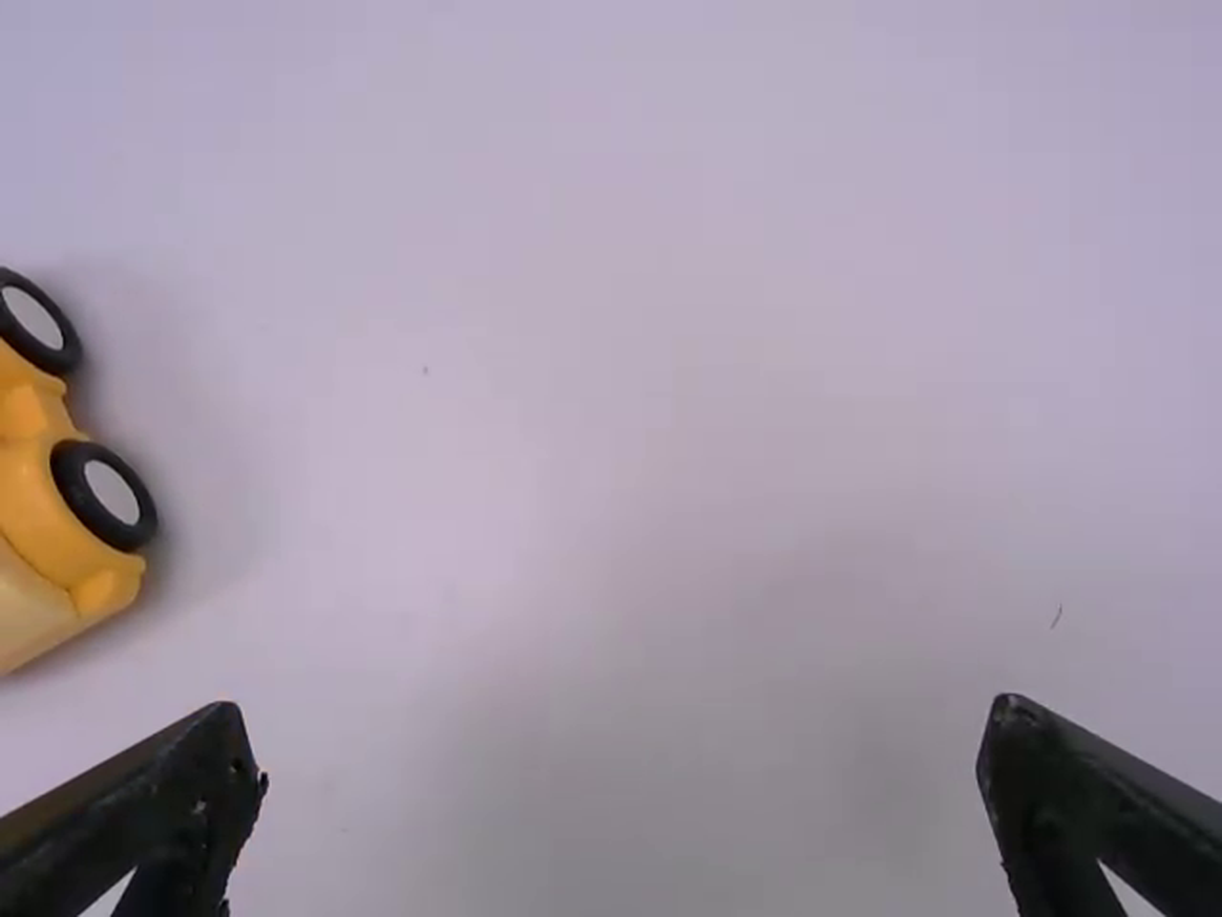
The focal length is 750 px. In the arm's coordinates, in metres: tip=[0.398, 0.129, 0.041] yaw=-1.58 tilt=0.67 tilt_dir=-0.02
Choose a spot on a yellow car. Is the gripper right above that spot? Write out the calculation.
Yellow car: pixel (79, 514)
Going straight down, the gripper lands at: (618, 695)
Offset right in the image ≈ -0.110 m
Offset up in the image ≈ 0.038 m
Image right, in the arm's axes = (cos(yaw), sin(yaw)) = (cos(-1.58), sin(-1.58)) = (-0.009, -1.000)
Image up, in the arm's axes = (-sin(yaw), cos(yaw)) = (1.000, -0.009)
Move = offset right × image right + offset up × image up = -0.110 × (-0.009, -1.000) + 0.038 × (1.000, -0.009) = (0.039, 0.110) m
New position = tip + move = (0.398, 0.129) + (0.039, 0.110) = (0.437, 0.239) m
Length of the move = √(0.039² + 0.110²) = 0.117 m
Lined up (within 0.02 m)? 0.117 ≥ 0.02, so no
